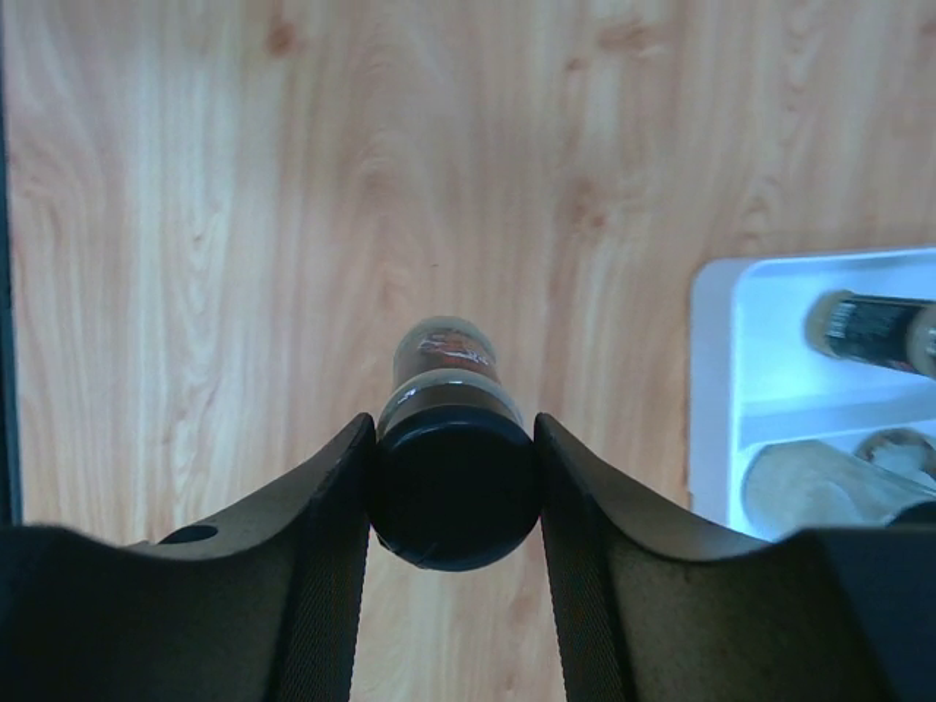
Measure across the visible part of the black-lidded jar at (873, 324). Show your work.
Physical span ~ 3.5 cm
Edge pixels: (869, 363), (876, 296)
Span in the image = sqrt((876 - 869)**2 + (363 - 296)**2) = 67 px
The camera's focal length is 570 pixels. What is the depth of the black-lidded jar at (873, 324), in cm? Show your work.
Depth = focal length * physical span / span in the image = 570 * 3.5 / 67 = 29.8 cm
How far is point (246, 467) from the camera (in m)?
0.292
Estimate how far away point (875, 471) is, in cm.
28.5
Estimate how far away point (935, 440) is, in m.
0.334
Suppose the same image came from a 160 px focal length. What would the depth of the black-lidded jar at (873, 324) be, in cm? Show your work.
Depth = focal length * physical span / span in the image = 160 * 3.5 / 67 = 8.4 cm
